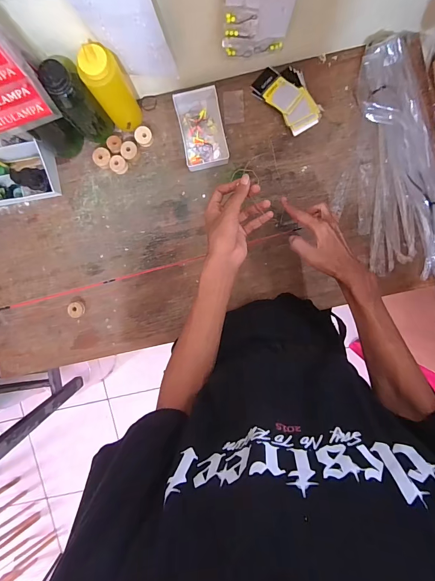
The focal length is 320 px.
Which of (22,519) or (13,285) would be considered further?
(22,519)

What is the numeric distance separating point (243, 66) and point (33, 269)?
1.932 ft

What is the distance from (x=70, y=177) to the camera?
667 millimetres

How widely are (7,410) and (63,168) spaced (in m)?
1.144

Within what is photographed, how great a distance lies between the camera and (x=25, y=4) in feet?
1.374

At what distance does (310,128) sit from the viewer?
0.631 metres

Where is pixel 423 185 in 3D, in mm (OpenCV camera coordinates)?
(394, -200, 618)

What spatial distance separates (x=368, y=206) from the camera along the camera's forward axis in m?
0.649

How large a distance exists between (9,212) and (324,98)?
26.65 inches

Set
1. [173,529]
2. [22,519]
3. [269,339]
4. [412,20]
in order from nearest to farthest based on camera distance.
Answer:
[173,529] → [269,339] → [412,20] → [22,519]

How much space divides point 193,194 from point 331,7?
375mm

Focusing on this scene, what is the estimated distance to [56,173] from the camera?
0.656 metres

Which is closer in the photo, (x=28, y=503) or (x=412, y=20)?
(x=412, y=20)

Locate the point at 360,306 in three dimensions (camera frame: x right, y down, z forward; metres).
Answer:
(0.214, 0.024, 0.484)

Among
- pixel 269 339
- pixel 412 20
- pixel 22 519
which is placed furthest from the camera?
pixel 22 519

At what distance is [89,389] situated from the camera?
1.411 metres

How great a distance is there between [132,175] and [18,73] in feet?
0.838

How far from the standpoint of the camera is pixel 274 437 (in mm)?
303

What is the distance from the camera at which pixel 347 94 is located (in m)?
0.638

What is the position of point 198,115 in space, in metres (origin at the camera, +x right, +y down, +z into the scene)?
(-0.038, -0.340, 0.629)

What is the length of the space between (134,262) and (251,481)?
1.672 feet

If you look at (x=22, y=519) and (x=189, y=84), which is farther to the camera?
(x=22, y=519)

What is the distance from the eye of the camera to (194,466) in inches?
12.10
